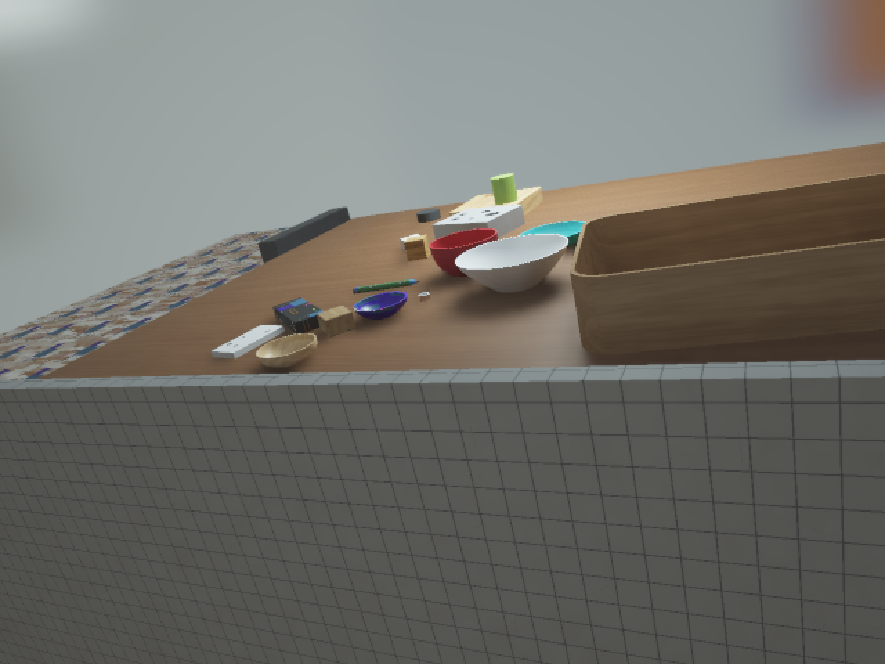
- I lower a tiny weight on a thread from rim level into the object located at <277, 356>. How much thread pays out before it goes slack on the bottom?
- 2.0 cm
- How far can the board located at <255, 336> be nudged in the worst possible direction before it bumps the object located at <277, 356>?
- 7.0 cm
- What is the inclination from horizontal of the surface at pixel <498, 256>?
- 47 degrees
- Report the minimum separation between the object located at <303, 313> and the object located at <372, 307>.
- 4.7 cm
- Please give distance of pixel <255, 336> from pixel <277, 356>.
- 10.9 cm
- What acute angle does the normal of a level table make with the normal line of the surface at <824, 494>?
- 90 degrees
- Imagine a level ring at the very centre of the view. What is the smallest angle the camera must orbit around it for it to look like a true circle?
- 71 degrees
